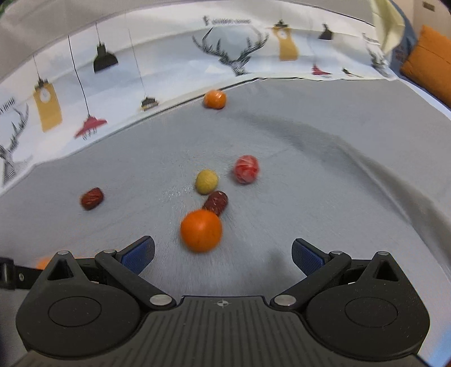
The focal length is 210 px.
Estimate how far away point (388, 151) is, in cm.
24.7
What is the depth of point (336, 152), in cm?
24.1
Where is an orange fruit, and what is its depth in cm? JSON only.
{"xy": [201, 231], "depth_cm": 17.0}
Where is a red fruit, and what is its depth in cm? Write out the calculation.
Position in the image: (246, 169)
Endpoints: (241, 183), (250, 155)
Size in pixels = √((250 − 241)² + (183 − 155)²) = 29 px
Actual size ≈ 3.3 cm
Depth = focal length × actual size / size in pixels = 210 × 3.3 / 29 = 23.9 cm
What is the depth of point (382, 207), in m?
0.19
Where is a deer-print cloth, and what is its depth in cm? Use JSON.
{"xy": [169, 62], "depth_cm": 39.4}
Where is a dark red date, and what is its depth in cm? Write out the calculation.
Position in the image: (216, 202)
Endpoints: (207, 197), (225, 207)
Size in pixels = √((225 − 207)² + (207 − 197)²) = 21 px
Actual size ≈ 2.0 cm
Depth = focal length × actual size / size in pixels = 210 × 2.0 / 21 = 20.0 cm
